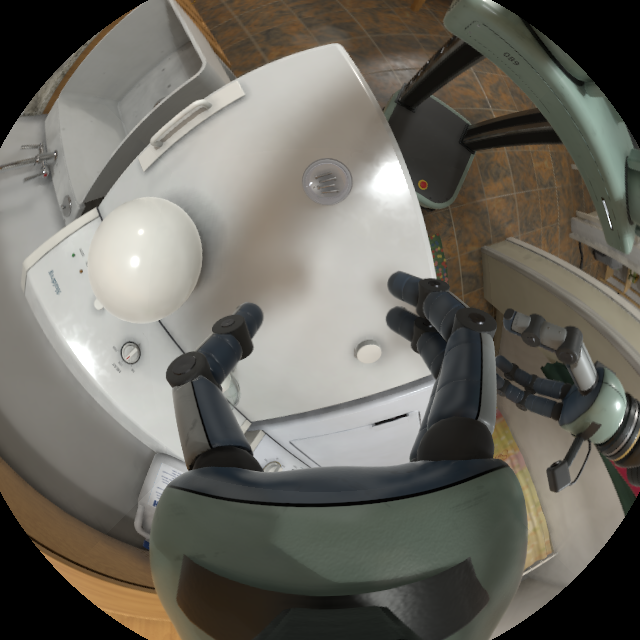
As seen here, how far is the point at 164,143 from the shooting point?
202 millimetres

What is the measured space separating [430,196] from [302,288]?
863mm

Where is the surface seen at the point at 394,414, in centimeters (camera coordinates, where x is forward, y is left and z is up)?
(53.6, -20.3, -25.8)

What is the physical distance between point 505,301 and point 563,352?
1424 millimetres

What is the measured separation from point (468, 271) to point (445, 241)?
300 millimetres

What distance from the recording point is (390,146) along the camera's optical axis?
229 millimetres

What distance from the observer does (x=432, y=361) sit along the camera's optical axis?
0.303ft

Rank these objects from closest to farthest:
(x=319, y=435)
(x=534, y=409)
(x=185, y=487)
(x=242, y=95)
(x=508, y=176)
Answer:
(x=185, y=487) < (x=534, y=409) < (x=242, y=95) < (x=319, y=435) < (x=508, y=176)

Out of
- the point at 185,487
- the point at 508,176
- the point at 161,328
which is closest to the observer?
the point at 185,487

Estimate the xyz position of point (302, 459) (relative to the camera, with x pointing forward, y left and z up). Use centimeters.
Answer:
(69.9, 6.5, -51.9)

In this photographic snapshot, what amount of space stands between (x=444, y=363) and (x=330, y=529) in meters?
0.058

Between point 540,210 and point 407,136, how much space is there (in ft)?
4.462

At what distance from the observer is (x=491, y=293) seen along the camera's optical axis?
1205mm

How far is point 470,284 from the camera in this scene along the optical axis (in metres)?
1.289

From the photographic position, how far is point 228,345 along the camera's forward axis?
95mm

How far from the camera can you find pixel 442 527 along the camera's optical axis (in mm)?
17

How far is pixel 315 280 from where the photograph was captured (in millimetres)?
341

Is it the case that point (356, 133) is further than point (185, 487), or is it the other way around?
point (356, 133)

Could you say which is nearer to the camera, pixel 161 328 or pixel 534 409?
pixel 534 409

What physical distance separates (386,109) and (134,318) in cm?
111.9

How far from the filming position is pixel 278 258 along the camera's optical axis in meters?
0.322

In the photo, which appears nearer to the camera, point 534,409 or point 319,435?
point 534,409

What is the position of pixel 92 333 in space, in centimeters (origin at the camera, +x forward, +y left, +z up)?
(25.7, 43.9, -2.6)
